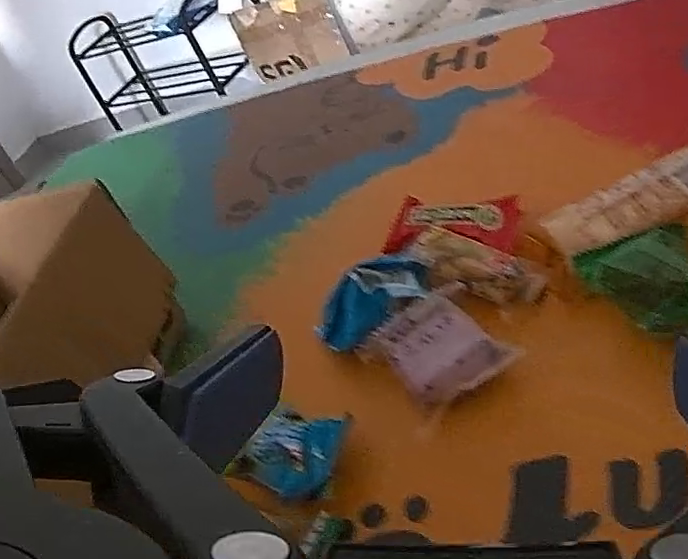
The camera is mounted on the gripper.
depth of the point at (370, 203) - 0.442 meters
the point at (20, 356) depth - 0.308 meters
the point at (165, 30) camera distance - 2.038 meters
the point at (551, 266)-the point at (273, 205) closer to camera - The point at (551, 266)
